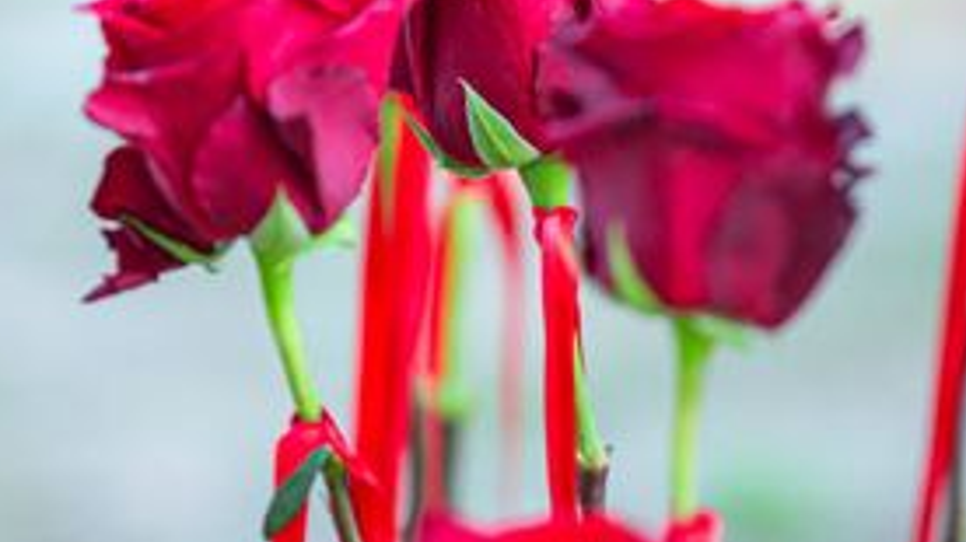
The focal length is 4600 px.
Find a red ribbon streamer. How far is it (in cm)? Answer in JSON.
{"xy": [561, 354], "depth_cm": 84.3}
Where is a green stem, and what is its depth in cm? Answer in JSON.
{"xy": [687, 414], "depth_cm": 79.0}
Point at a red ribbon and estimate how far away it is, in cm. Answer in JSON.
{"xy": [953, 351], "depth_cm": 103.9}
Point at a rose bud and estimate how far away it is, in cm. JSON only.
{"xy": [232, 89], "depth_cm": 83.0}
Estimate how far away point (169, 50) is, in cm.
83.5
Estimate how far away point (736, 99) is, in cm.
77.8
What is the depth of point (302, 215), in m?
0.844
